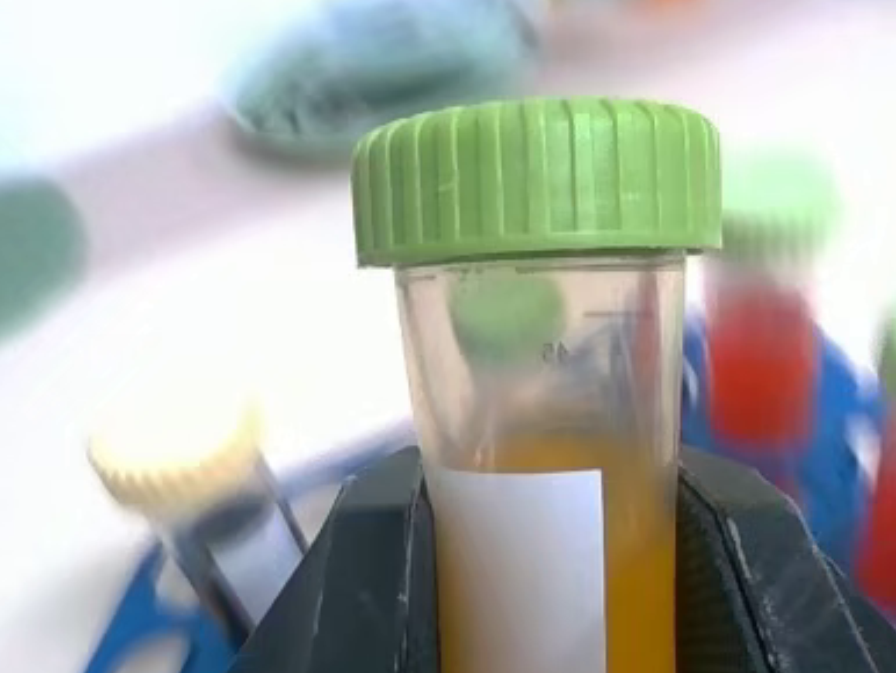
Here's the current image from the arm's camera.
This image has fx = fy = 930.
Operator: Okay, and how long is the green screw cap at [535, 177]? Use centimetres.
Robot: 3.1
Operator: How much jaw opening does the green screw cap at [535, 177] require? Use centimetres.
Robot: 1.2
